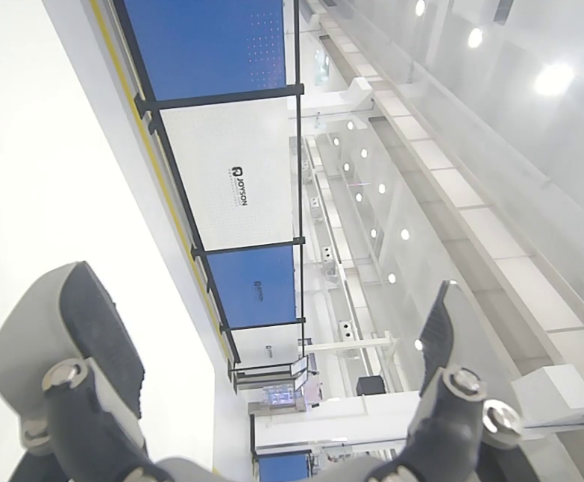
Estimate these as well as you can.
- How long would a straight line from the surface at column 221, row 334 to the surface at column 190, row 166 be? Roughly is fine. Answer in a sentence.
- The distance separating the surface at column 221, row 334 and the surface at column 190, row 166 is roughly 1.9 m.
- Work out which of the surface at column 564, row 258 and the surface at column 190, row 166 is closer to the camera. Answer in a sentence.
- Between the surface at column 564, row 258 and the surface at column 190, row 166, the one closer to the camera is the surface at column 190, row 166.
- For the log: distance between the surface at column 20, row 208 and the surface at column 564, row 258? Roughly is fine. Answer in a sentence.
- The distance from the surface at column 20, row 208 to the surface at column 564, row 258 is 4.0 m.
- Is the surface at column 537, row 174 less than 8 m out from the lens? (yes/no)
- yes
- What is the distance between the camera and the surface at column 221, row 334? Roughly is fine. Answer in a sentence.
- From the lens, the surface at column 221, row 334 is about 3.6 m away.
- Any idea how far the surface at column 476, row 111 is from the surface at column 537, row 174? Roughly is fine. Answer in a sentence.
- A straight line from the surface at column 476, row 111 to the surface at column 537, row 174 would be 1.1 m long.
